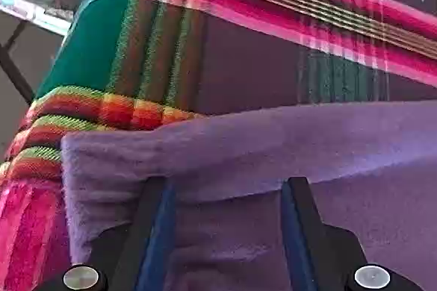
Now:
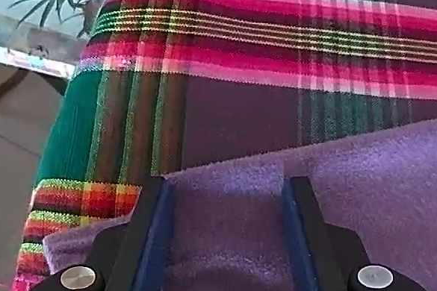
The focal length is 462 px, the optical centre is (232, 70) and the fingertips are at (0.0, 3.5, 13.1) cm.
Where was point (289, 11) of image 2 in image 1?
out of view
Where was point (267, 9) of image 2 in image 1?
out of view
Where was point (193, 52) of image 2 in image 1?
out of view
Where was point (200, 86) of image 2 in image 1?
[218, 25]
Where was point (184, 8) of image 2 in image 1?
out of view
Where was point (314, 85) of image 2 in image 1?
[312, 45]
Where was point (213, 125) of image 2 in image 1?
[228, 62]
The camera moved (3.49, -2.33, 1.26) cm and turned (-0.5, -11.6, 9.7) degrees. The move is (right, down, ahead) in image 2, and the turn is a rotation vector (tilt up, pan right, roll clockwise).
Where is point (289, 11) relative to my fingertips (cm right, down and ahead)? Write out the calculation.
In image 1: out of view, so can't triangulate
Depth ≈ 16.2 cm
Right of the camera = (x − centre x) × depth / focal length = (289 − 232) × 16.2 / 462 = 2.0 cm
Down from the camera = (y − centre y) × depth / focal length = (11 − 70) × 16.2 / 462 = -2.1 cm
Offset = (right, down, depth) − fingertips = (2.0, -2.1, 16.2) − (0.0, 3.5, 13.1) = (2.0, -5.6, 3.1) cm
Would the fingertips close on that exact spot? no
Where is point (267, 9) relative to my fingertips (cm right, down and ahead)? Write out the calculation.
In image 1: out of view, so can't triangulate
Depth ≈ 16.2 cm
Right of the camera = (x − centre x) × depth / focal length = (267 − 232) × 16.2 / 462 = 1.2 cm
Down from the camera = (y − centre y) × depth / focal length = (9 − 70) × 16.2 / 462 = -2.1 cm
Offset = (right, down, depth) − fingertips = (1.2, -2.1, 16.2) − (0.0, 3.5, 13.1) = (1.2, -5.6, 3.1) cm
Would the fingertips close on that exact spot? no
